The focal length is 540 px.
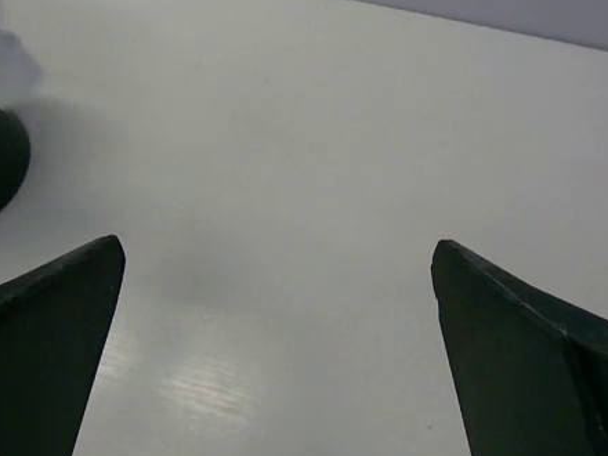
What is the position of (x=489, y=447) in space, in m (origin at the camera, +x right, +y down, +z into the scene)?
(0.036, 0.042, 0.108)

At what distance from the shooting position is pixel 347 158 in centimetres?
54.6

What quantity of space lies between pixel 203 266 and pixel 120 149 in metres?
0.158

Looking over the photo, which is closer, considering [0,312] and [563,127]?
[0,312]

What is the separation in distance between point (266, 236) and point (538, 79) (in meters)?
0.343

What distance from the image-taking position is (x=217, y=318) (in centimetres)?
48.8

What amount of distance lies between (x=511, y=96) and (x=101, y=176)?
0.437 m

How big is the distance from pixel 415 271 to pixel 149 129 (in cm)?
30.6

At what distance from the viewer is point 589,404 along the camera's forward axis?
69mm

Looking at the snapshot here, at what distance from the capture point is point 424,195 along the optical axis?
530mm

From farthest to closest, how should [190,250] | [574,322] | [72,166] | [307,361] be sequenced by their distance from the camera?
[72,166] > [190,250] > [307,361] > [574,322]

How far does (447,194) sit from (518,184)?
0.237 feet

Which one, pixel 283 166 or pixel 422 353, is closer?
pixel 422 353

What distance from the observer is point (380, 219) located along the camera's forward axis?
1.708ft

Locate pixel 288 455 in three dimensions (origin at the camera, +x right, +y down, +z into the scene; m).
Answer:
(-0.013, 0.180, 0.447)

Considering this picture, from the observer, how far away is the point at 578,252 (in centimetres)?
50.6

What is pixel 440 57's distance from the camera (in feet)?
1.943

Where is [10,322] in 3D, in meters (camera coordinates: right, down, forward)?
(-0.052, 0.017, 0.096)

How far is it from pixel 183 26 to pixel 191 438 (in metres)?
0.439

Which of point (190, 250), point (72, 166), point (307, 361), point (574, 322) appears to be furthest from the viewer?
point (72, 166)

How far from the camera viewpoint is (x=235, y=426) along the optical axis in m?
0.455

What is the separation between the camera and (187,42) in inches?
23.82
